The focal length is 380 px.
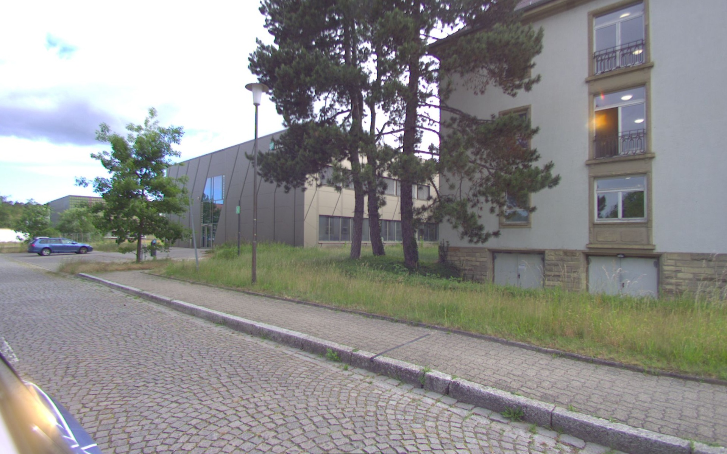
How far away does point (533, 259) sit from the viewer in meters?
17.9

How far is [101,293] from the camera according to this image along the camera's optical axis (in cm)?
1082

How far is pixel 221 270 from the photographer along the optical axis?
480 inches

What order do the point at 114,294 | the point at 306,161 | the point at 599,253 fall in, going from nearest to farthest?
1. the point at 114,294
2. the point at 306,161
3. the point at 599,253

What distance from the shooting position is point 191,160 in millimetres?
42894

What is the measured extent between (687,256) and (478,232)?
7835 millimetres

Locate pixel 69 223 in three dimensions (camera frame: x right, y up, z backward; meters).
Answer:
(-55.13, 0.53, -72.19)

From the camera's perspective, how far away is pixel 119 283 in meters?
12.4

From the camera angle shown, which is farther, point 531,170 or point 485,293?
point 531,170

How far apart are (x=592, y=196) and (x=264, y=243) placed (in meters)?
20.8

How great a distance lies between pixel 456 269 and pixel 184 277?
43.7 feet

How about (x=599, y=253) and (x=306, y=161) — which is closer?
(x=306, y=161)

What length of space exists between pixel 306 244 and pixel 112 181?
1384cm

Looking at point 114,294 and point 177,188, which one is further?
point 177,188

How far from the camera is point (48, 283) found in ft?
42.8

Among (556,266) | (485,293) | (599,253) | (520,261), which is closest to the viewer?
(485,293)

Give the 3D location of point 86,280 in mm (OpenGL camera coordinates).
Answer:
(-10079, -1991, -14057)

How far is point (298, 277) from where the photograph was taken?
1062 cm

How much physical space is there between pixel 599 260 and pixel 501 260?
4208 mm

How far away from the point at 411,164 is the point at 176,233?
43.0ft

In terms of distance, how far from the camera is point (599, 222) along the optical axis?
16.0 metres

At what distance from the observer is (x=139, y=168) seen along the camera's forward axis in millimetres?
18218

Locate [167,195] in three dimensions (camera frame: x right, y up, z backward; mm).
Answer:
(-9147, 1396, -18203)
